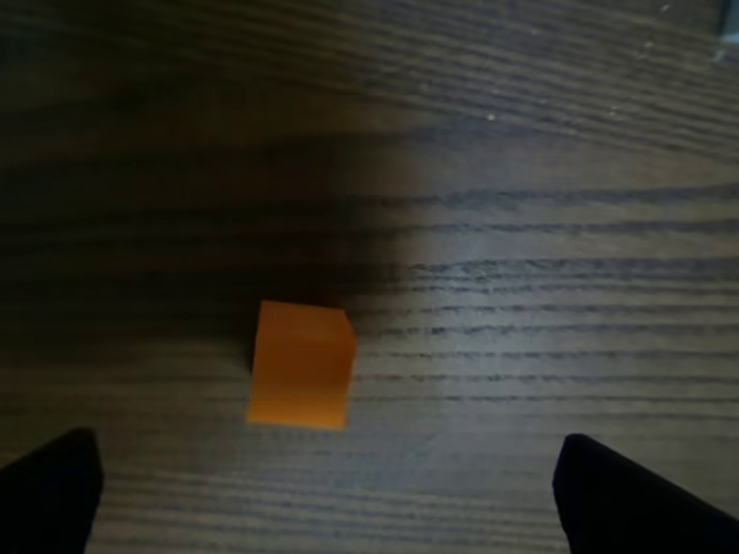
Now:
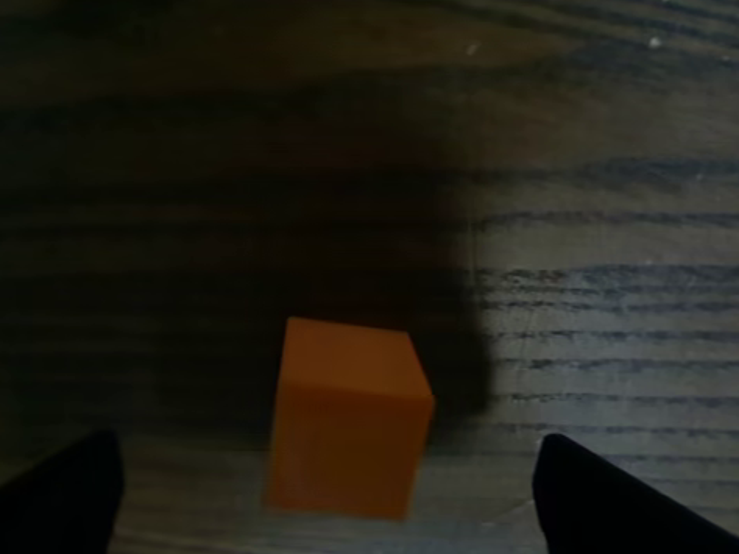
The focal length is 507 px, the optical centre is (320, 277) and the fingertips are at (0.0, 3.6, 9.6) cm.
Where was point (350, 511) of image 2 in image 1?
[306, 422]
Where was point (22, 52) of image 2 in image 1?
[84, 123]
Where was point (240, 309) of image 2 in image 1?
[229, 295]
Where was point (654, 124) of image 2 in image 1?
[495, 167]
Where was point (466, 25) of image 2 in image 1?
[372, 107]
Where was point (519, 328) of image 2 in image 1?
[421, 305]
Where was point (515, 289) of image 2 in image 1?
[416, 278]
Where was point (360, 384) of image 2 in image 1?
[309, 334]
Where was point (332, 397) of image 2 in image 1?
[291, 342]
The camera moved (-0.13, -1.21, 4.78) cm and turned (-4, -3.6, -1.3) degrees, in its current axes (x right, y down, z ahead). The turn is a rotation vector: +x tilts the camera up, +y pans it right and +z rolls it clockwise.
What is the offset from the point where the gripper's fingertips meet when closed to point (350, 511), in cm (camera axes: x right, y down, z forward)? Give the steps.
In image 1: (306, 422)
Lens distortion: small
With the camera's turn undone = (306, 422) rotated by (4, 3.6, 1.3) degrees = (335, 384)
Disparity in y = 384 - 511 = -127 px
Pixels from centre = 384 - 277 = 107 px
Depth = (focal length * move down - pixels from centre * move ahead) / disparity = (507 * (-1.21) - 107 * 4.78) / (-127) = (-613.47 - 511.46) / (-127) = -1124.93 / (-127) = 8.9 cm
Right of the camera = (x - centre x) * depth / focal length = (350 - 320) * 8.9 / 507 = 0.5 cm
Down from the camera = (y - centre y) * depth / focal length = (511 - 277) * 8.9 / 507 = 4.1 cm
Offset = (right, down, depth) - fingertips = (0.5, 4.1, 8.9) - (0.0, 3.6, 9.6) = (0.5, 0.5, -0.7) cm
Between the fingers? yes
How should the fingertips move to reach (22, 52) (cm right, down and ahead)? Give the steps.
In image 1: (84, 123)
Lens distortion: small
With the camera's turn undone = (84, 123) rotated by (4, 3.6, 1.3) degrees = (120, 83)
Disparity in x = 120 - 22 = 98 px
Pixels from centre = 120 - 320 = -200 px
Depth = (focal length * move right - pixels from centre * move ahead) / disparity = (507 * (-0.13) - (-200) * 4.78) / 98 = (-65.91 - (-956)) / 98 = 890.09 / 98 = 9.1 cm
Right of the camera = (x - centre x) * depth / focal length = (22 - 320) * 9.1 / 507 = -5.3 cm
Down from the camera = (y - centre y) * depth / focal length = (52 - 277) * 9.1 / 507 = -4.0 cm
Offset = (right, down, depth) - fingertips = (-5.3, -4.0, 9.1) - (0.0, 3.6, 9.6) = (-5.3, -7.6, -0.5) cm
Between the fingers? no
